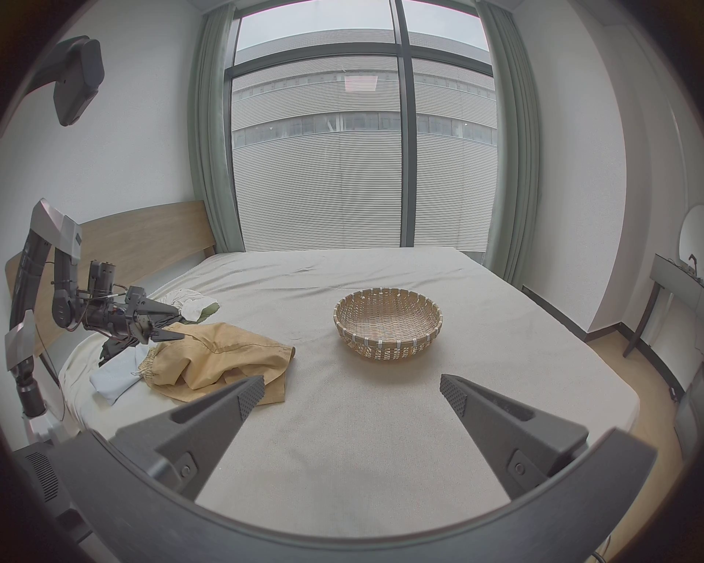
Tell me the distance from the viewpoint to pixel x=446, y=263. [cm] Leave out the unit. 103
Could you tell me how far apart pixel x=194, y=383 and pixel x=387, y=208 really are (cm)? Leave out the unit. 151
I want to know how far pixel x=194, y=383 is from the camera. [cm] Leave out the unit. 33
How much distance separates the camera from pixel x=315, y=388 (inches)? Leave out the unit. 14
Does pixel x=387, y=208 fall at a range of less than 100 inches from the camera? yes
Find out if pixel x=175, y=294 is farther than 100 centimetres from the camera no
